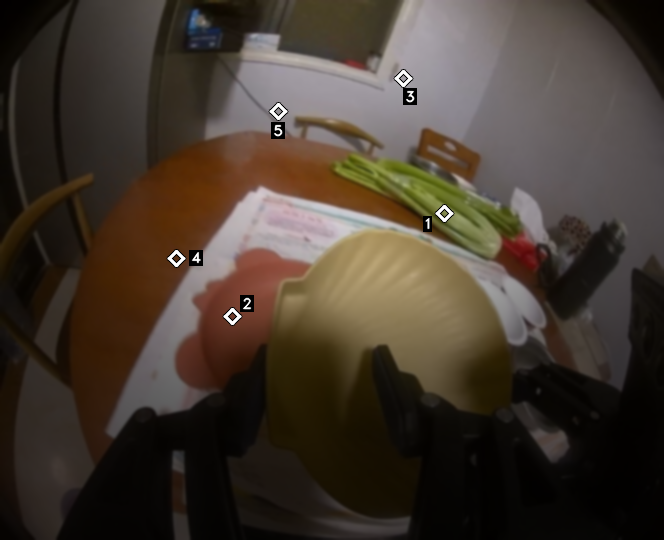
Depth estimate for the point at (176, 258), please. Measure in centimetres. ~25.3 cm
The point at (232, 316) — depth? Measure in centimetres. ~21.3 cm
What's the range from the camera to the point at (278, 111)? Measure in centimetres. ~112.9 cm
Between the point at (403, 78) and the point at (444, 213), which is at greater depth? the point at (403, 78)
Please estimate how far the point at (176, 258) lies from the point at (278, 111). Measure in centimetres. ~125.8 cm
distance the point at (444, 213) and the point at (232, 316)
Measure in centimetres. ~43.5 cm
